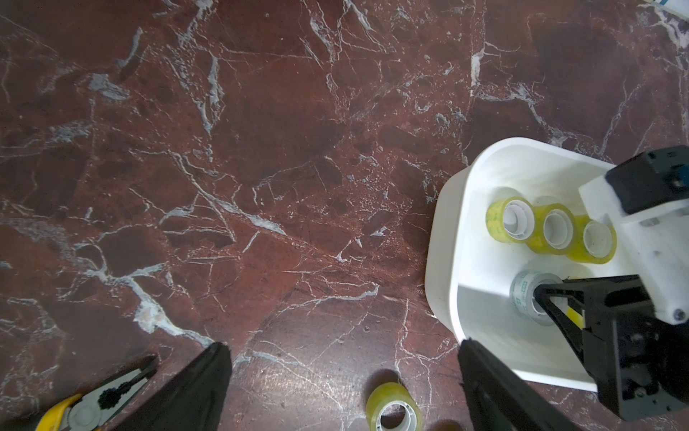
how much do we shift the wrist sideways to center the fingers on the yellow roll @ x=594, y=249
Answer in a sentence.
Measured sideways from the fingers, the position of the yellow roll @ x=594, y=249 is 10.0 in right.
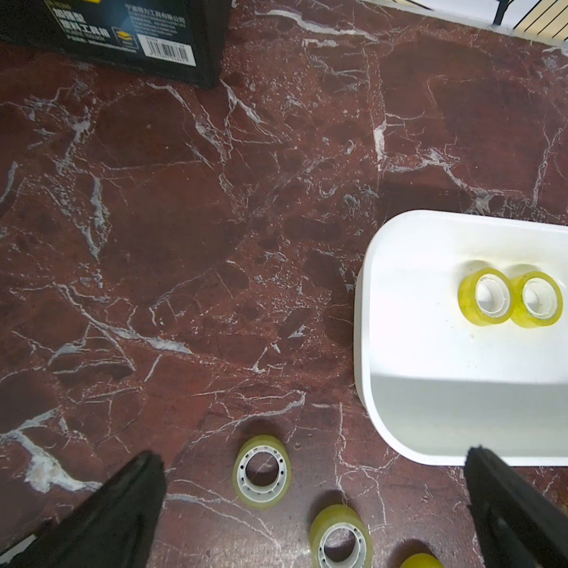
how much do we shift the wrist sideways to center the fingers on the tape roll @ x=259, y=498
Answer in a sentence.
Measured sideways from the fingers, the position of the tape roll @ x=259, y=498 is 1.6 in left.
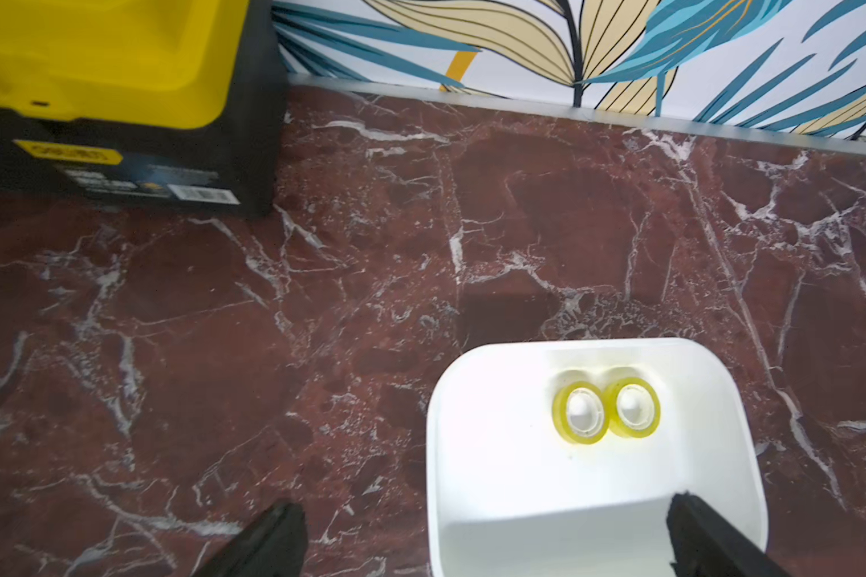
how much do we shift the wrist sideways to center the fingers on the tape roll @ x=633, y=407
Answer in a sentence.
Measured sideways from the fingers, the position of the tape roll @ x=633, y=407 is 5.0 in right.
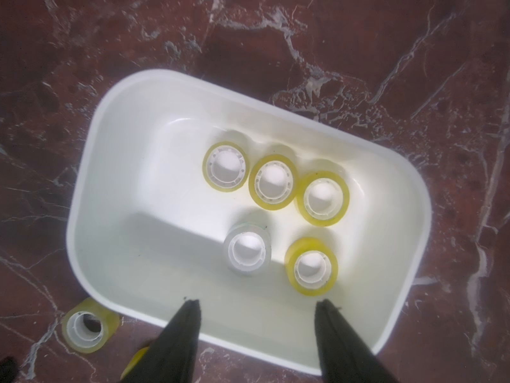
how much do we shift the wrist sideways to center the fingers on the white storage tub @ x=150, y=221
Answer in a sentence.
Measured sideways from the fingers, the position of the white storage tub @ x=150, y=221 is 4.2 in left.
